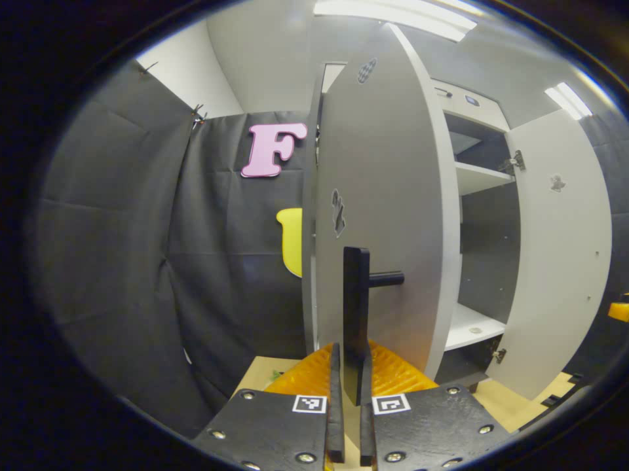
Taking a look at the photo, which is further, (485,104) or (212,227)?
(212,227)

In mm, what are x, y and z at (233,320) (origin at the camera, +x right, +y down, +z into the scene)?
(-382, 429, 836)

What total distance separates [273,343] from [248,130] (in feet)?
3.84

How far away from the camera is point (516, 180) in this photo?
1.050 feet

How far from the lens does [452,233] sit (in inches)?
3.51

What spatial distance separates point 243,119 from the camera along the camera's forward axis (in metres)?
0.90

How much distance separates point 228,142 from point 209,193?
0.982 feet

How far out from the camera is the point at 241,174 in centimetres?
87.0

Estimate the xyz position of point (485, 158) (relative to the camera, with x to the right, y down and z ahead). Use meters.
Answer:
(0.504, -0.276, 0.438)

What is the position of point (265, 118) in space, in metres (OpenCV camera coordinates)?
(-0.276, -0.679, 0.909)

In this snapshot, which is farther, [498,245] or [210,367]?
[210,367]

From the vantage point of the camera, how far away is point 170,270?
784 millimetres

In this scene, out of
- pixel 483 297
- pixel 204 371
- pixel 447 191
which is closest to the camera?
pixel 447 191

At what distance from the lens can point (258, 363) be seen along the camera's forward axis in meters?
0.78

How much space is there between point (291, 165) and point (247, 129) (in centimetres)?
34.9

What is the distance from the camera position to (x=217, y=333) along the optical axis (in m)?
0.82

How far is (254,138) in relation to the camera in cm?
88.7

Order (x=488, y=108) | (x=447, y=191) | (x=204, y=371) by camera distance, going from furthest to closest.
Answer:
(x=204, y=371)
(x=488, y=108)
(x=447, y=191)

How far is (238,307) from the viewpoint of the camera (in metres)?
0.84

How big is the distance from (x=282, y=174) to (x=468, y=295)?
35.79 inches

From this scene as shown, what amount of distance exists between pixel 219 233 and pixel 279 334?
0.57 metres

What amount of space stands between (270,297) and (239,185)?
0.57 metres

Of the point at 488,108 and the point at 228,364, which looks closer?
the point at 488,108
